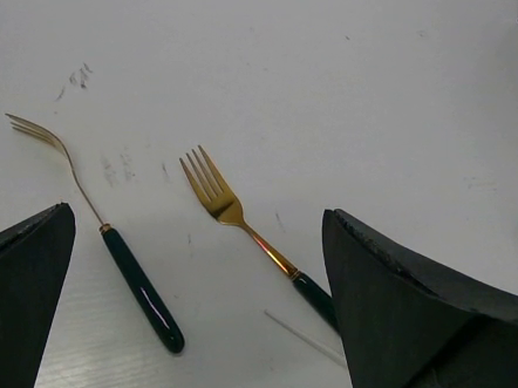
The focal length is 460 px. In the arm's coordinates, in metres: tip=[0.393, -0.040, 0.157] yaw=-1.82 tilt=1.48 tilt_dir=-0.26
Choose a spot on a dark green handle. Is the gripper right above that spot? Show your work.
Dark green handle: pixel (157, 312)
Where the gripper would land: (171, 327)
Gap right in the image ≈ -0.009 m
Gap up in the image ≈ 0.008 m
Image right, in the arm's axes = (cos(yaw), sin(yaw)) = (cos(-1.82), sin(-1.82)) = (-0.247, -0.969)
Image up, in the arm's axes = (-sin(yaw), cos(yaw)) = (0.969, -0.247)
Move = gap right × image right + gap up × image up = -0.009 × (-0.247, -0.969) + 0.008 × (0.969, -0.247) = (0.010, 0.007) m
Target = tip + move = (0.393, -0.040) + (0.010, 0.007) = (0.403, -0.033) m
Distance to move = √(0.010² + 0.007²) = 0.012 m
Lined up (within 0.02 m)? 0.012 < 0.02, so yes
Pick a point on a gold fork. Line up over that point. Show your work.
Gold fork: pixel (213, 194)
Where the gripper would land: (171, 327)
Gap right in the image ≈ 0.022 m
Gap up in the image ≈ 0.091 m
Image right, in the arm's axes = (cos(yaw), sin(yaw)) = (cos(-1.82), sin(-1.82)) = (-0.247, -0.969)
Image up, in the arm's axes = (-sin(yaw), cos(yaw)) = (0.969, -0.247)
Move = gap right × image right + gap up × image up = 0.022 × (-0.247, -0.969) + 0.091 × (0.969, -0.247) = (0.083, -0.044) m
Target = tip + move = (0.393, -0.040) + (0.083, -0.044) = (0.476, -0.084) m
Distance to move = √(0.083² + (-0.044)²) = 0.094 m
Already lined up (within 0.02 m)? 0.094 ≥ 0.02, so no
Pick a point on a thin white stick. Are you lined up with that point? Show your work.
Thin white stick: pixel (331, 353)
Where the gripper would land: (171, 327)
Gap right in the image ≈ 0.097 m
Gap up in the image ≈ -0.008 m
Image right, in the arm's axes = (cos(yaw), sin(yaw)) = (cos(-1.82), sin(-1.82)) = (-0.247, -0.969)
Image up, in the arm's axes = (-sin(yaw), cos(yaw)) = (0.969, -0.247)
Move = gap right × image right + gap up × image up = 0.097 × (-0.247, -0.969) + (-0.008) × (0.969, -0.247) = (-0.032, -0.092) m
Target = tip + move = (0.393, -0.040) + (-0.032, -0.092) = (0.361, -0.132) m
Distance to move = √((-0.032)² + (-0.092)²) = 0.097 m
Lined up (within 0.02 m)? 0.097 ≥ 0.02, so no
